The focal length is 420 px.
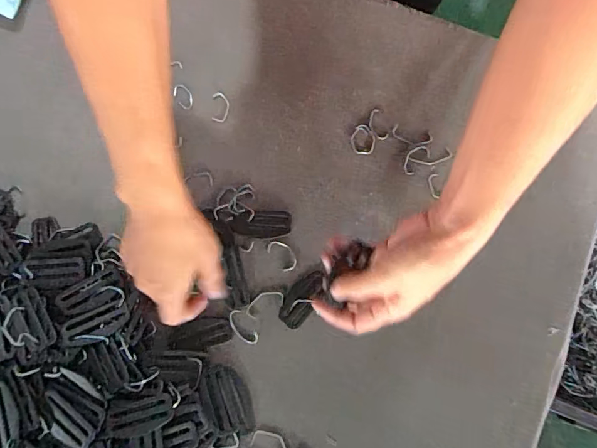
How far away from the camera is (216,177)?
42.5 cm

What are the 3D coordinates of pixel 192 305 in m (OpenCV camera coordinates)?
(-0.094, 0.072, 0.377)

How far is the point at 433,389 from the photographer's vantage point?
41.2 cm

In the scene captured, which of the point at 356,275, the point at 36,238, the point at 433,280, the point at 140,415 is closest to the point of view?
the point at 433,280

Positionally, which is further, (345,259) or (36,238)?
(36,238)

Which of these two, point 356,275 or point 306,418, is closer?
point 356,275

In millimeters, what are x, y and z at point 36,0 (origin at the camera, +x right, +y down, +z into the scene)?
(-284, -243, 449)

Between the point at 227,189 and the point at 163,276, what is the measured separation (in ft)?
0.414

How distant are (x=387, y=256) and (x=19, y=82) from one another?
1.418 ft

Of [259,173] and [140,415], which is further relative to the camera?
[259,173]

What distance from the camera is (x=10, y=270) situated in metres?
0.403

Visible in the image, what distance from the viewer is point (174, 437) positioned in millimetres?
379

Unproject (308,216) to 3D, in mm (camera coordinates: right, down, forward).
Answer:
(10, -8, 423)

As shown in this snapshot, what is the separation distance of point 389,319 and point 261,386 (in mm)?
151

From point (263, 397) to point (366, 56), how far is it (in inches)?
14.34

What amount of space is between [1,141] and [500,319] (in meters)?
0.542

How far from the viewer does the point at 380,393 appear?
41.4 cm

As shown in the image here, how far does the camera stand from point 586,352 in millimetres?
510

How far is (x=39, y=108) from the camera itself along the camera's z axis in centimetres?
44.5

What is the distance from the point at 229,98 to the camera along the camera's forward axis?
1.448 ft

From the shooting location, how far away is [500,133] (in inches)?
10.29

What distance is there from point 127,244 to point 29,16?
312 mm

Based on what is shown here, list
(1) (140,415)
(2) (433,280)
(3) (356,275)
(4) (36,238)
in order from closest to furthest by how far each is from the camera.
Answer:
(2) (433,280), (3) (356,275), (1) (140,415), (4) (36,238)
